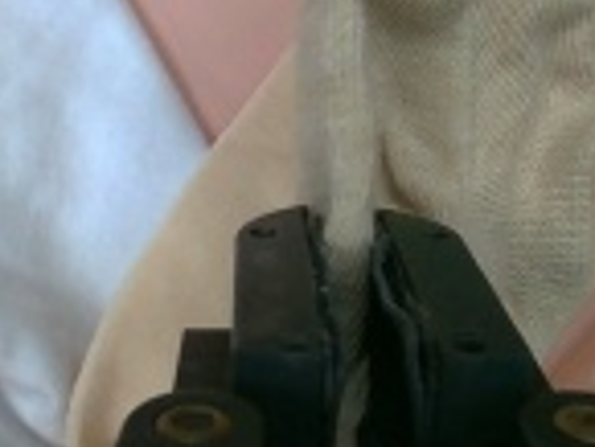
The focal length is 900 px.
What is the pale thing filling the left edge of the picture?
A light bluish-white cloth
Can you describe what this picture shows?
A black two-jawed gripper is closed around a fold of beige-grey knitted fabric, with pale blue-white and peach-coloured cloth lying behind it on a pinkish surface.
Work out how far the point at [482, 47] is from the surface at [108, 301].
roughly 8.6 cm
Is the surface at [129, 309] nearer to the camera than the point at [482, 47], or the other way round?
the point at [482, 47]
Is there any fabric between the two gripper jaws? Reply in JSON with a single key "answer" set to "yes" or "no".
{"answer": "yes"}
